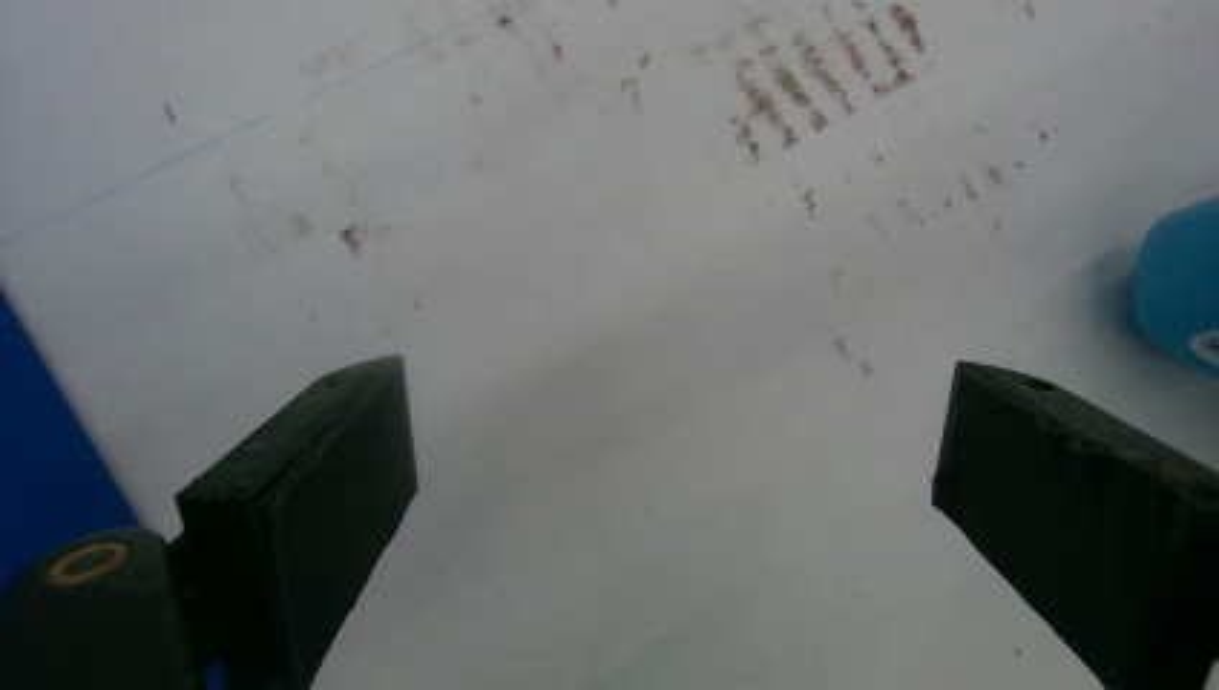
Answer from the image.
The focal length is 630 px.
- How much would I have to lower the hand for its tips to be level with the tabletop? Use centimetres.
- about 6.6 cm
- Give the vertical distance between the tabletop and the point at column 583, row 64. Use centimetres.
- about 0.0 cm
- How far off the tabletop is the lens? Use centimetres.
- about 17.7 cm
